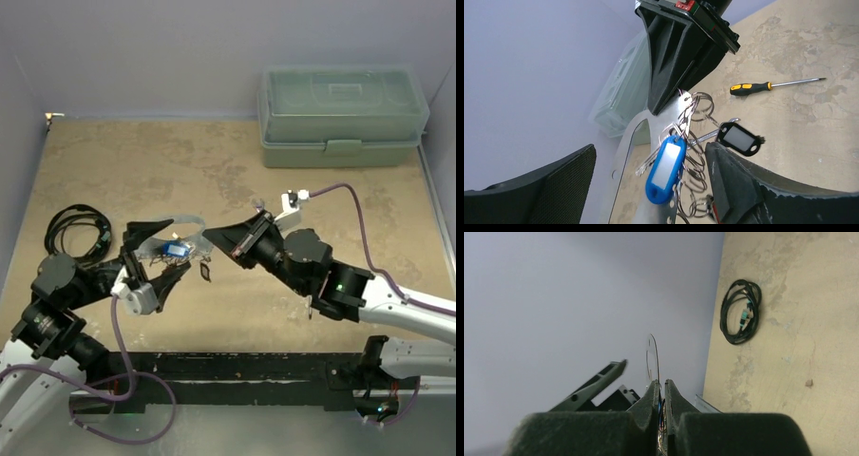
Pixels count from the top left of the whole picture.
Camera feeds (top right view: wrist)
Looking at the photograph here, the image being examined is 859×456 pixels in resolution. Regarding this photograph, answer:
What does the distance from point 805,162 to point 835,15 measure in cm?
34.8

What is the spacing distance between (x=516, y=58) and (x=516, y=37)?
0.232 ft

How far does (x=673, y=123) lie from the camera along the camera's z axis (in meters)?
0.167

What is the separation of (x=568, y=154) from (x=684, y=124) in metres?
0.624

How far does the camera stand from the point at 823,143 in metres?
0.328

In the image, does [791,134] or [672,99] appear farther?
[791,134]

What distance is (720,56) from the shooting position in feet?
0.582

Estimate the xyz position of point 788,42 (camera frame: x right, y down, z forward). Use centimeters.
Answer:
(31.1, -17.8, 49.7)

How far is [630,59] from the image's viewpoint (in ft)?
2.176

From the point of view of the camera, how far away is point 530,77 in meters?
0.640

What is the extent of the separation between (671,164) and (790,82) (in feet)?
1.310

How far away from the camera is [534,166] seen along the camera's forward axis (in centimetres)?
60.4

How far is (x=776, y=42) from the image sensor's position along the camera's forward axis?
0.529m

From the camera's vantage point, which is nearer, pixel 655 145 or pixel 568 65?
pixel 655 145

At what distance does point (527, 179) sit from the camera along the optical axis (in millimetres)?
81

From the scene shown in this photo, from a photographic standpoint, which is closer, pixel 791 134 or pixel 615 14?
pixel 791 134

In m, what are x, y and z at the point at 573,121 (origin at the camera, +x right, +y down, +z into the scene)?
(-0.320, 0.026, 0.698)
